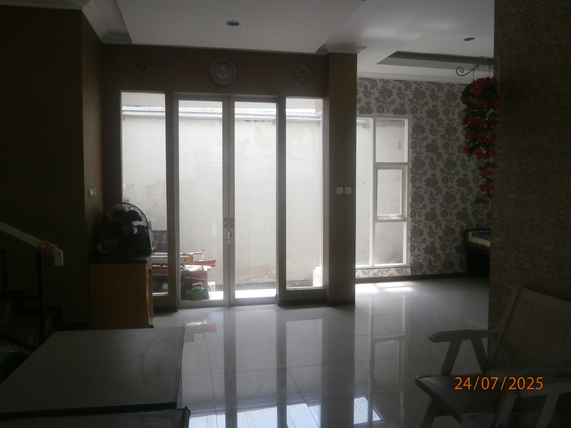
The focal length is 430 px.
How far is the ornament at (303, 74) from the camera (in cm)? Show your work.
Endpoints: (298, 67), (309, 79)
Real size ≈ 19.7 cm
Size in pixels = √((309 - 298)² + (79 - 67)²) = 16 px
Distance = focal length · real size / size in pixels = 430 · 19.7 / 16 = 529.4 cm
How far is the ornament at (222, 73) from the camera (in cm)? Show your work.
Endpoints: (222, 57), (222, 85)
Real size ≈ 31.7 cm
Size in pixels = 85 - 57 = 28 px
Distance = focal length · real size / size in pixels = 430 · 31.7 / 28 = 486.8 cm
